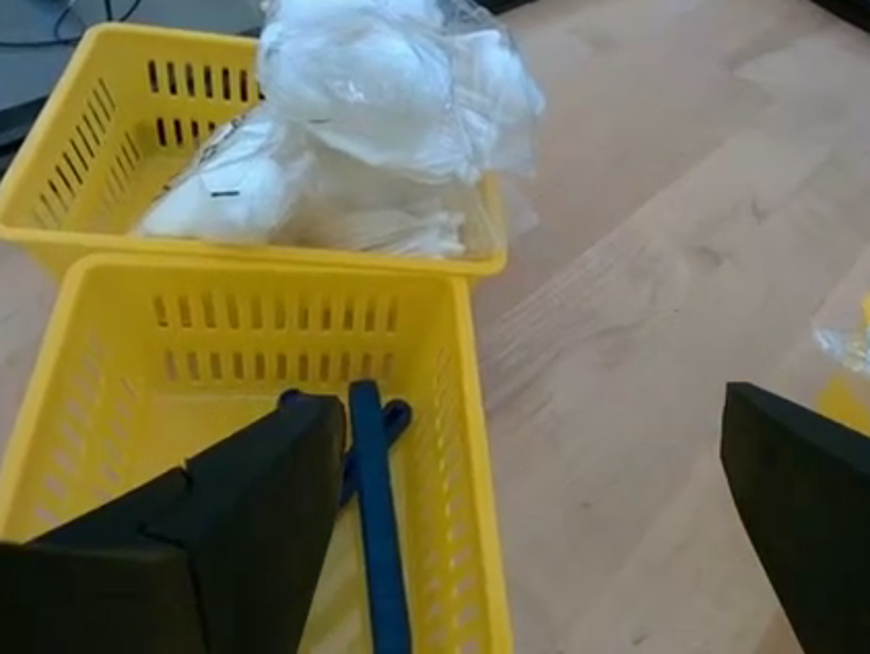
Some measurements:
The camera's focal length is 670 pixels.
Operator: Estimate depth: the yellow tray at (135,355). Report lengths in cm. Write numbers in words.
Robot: Twenty-one centimetres.
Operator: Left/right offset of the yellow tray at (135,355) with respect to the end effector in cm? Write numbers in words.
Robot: Eleven centimetres to the left.
